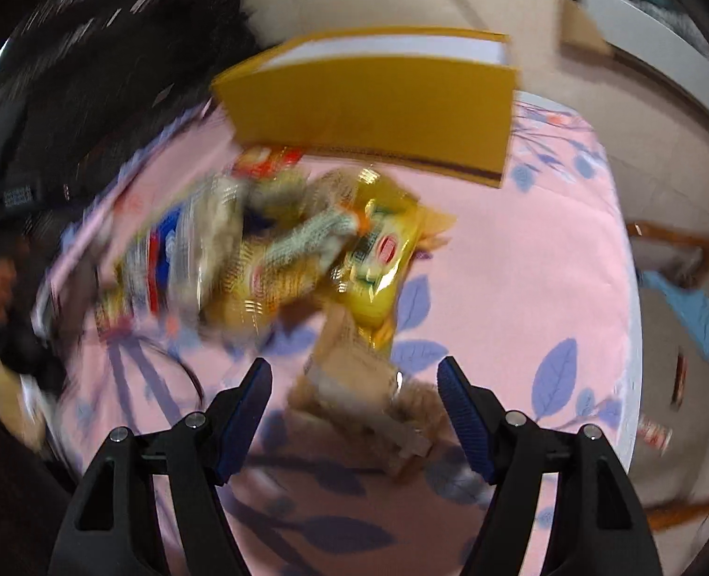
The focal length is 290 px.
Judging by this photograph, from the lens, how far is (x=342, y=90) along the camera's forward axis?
0.21m

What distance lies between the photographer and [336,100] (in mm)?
223

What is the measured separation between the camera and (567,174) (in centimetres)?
23.3

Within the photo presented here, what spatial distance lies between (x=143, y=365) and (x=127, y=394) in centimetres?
3.5

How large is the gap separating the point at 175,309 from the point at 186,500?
16.1 cm

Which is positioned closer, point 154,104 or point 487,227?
point 487,227

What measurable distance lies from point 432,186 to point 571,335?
6.93 inches

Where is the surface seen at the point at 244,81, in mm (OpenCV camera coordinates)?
(-118, -219, 231)

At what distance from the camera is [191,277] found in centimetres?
15.4

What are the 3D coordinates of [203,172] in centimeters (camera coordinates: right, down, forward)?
(-21.5, -16.5, 34.5)

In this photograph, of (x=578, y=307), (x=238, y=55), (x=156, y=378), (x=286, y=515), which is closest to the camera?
(x=286, y=515)

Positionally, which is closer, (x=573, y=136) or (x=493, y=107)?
(x=493, y=107)

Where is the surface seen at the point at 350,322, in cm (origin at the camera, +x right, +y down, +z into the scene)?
(-0.2, 1.9, 15.9)

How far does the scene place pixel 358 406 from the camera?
0.13 m

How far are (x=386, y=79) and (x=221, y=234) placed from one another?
17.4 centimetres

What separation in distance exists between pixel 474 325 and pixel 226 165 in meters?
0.36

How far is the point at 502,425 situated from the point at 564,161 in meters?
0.33

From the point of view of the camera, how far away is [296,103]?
0.24 metres

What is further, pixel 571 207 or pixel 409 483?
pixel 571 207

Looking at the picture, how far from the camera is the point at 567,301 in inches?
6.64

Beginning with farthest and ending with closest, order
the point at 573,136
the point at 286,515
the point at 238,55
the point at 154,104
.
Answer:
the point at 238,55 → the point at 154,104 → the point at 573,136 → the point at 286,515

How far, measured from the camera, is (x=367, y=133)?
9.66 inches

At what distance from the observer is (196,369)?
0.19 meters
